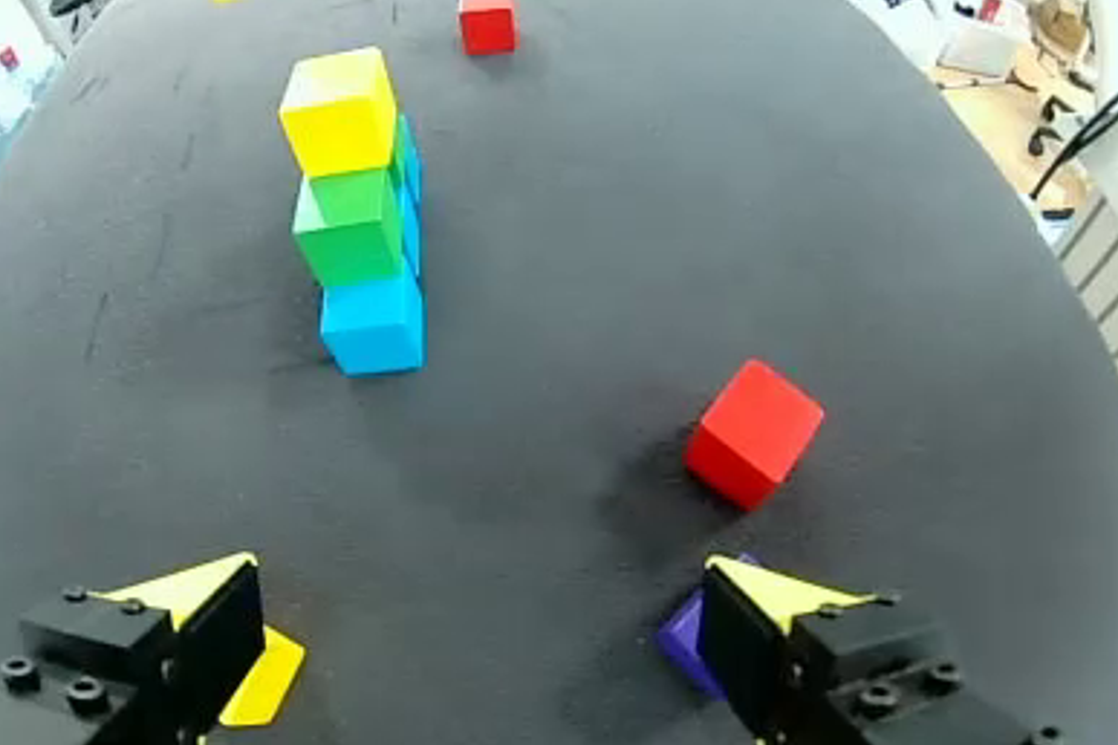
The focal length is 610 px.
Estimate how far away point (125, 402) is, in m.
0.23
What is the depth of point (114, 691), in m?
0.06
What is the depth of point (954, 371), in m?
0.19
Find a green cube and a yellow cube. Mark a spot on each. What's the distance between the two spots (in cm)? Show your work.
Green cube: at (345, 229), depth ~ 18.6 cm
Yellow cube: at (339, 114), depth ~ 17.4 cm
Gap across the image ~ 3.5 cm
Depth gap = 18.6 - 17.4 = 1.2 cm
Distance = sqrt(gap across the image**2 + depth gap**2) = sqrt(3.5**2 + 1.2**2) = 3.7 cm
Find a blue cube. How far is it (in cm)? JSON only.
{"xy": [371, 319], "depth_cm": 20.0}
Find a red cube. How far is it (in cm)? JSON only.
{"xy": [755, 431], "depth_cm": 16.3}
